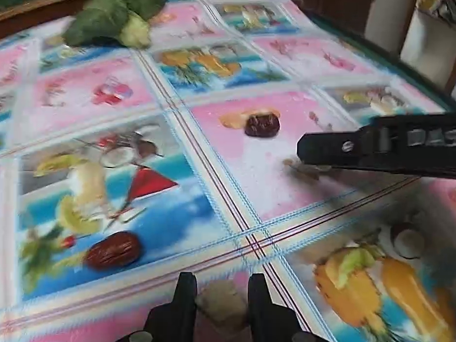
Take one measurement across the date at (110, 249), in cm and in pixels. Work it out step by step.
Physical span ≈ 1.6 cm
Opposite edges: (105, 238), (119, 267)
Apparent span = √((119 - 105)² + (267 - 238)²) = 32 px
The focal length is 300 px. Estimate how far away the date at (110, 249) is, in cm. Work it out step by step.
Distance = focal length × physical span / apparent span = 300 × 1.6 / 32 = 15.0 cm
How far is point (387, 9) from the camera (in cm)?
118.0
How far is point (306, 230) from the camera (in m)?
0.173
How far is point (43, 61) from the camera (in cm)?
32.6
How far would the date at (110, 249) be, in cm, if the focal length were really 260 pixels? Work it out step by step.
Distance = focal length × physical span / apparent span = 260 × 1.6 / 32 = 13.0 cm
